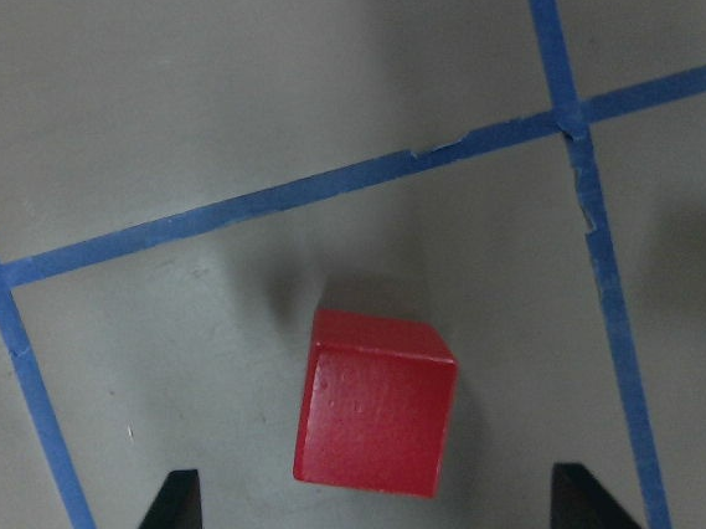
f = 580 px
In this picture, how far from the camera is the red block at (380, 385)?
A: 349 millimeters
B: 186 millimeters
B: 186 millimeters
Could you tell me the side and height adjustment to line the gripper up with the red block at (380, 385) (millimeters)?
right 5 millimeters / up 18 millimeters
